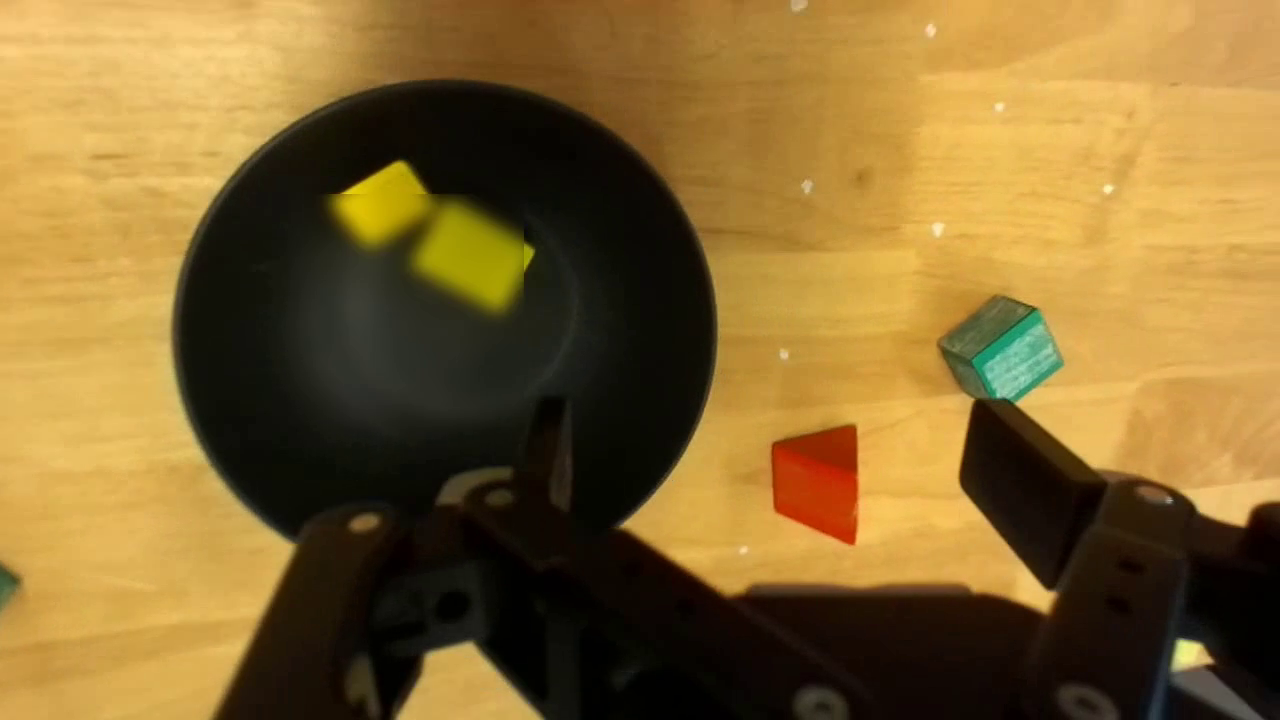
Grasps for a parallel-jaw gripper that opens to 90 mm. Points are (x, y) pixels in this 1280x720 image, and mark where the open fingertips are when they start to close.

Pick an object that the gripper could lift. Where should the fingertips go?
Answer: [[989, 264], [992, 410]]

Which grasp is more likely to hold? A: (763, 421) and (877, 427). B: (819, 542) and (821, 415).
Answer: B

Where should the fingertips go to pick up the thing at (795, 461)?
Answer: [[800, 534], [837, 421]]

